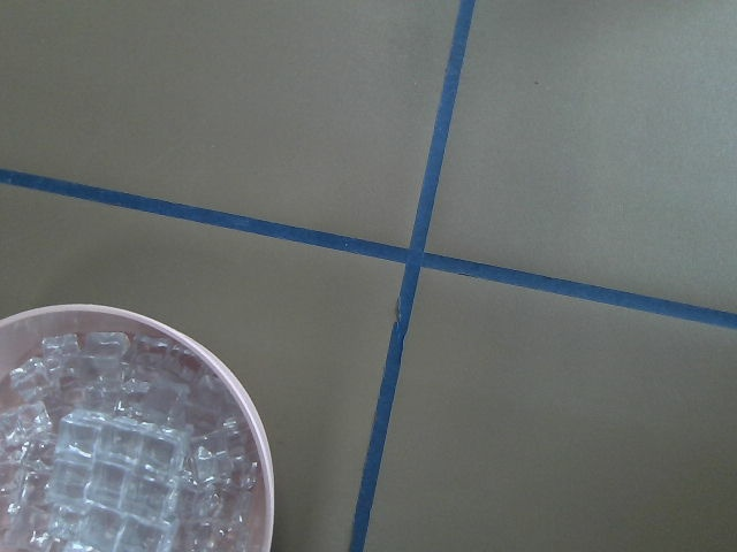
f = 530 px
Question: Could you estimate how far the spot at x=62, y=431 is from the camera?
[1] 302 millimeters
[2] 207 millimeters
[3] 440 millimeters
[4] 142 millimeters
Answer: 1

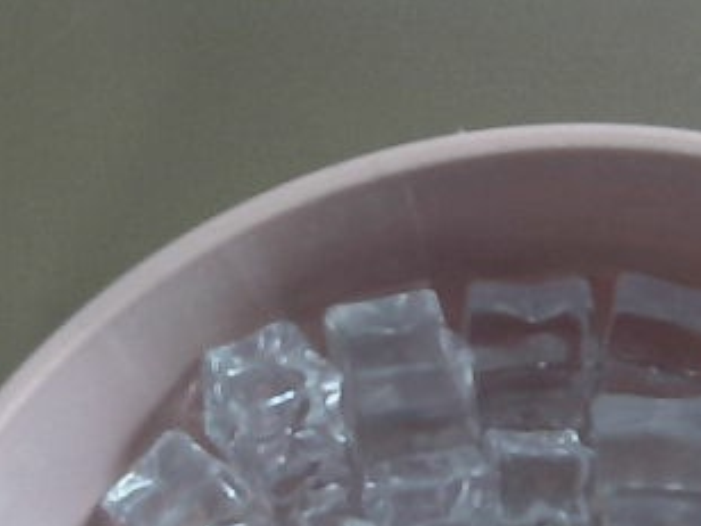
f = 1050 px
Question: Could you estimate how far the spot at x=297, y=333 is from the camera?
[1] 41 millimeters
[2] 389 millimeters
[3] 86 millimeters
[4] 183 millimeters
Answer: 4

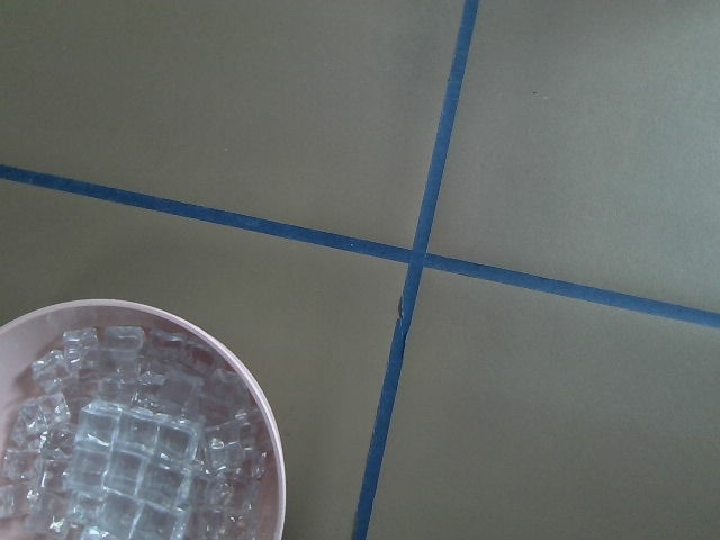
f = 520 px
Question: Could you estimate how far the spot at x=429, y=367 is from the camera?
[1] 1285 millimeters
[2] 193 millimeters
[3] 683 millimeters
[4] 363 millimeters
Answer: 4

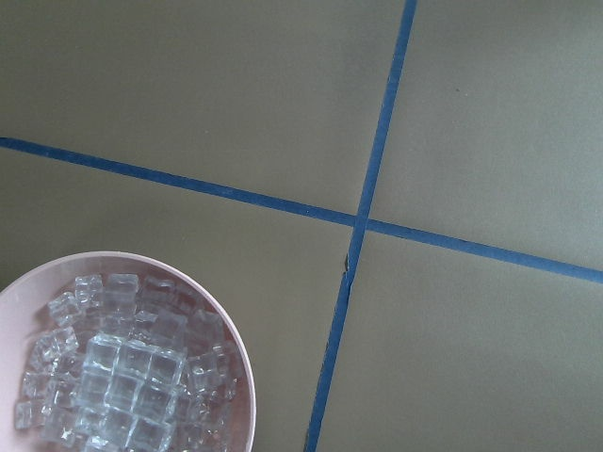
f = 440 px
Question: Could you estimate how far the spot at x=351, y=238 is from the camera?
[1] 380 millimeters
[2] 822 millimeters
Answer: 1

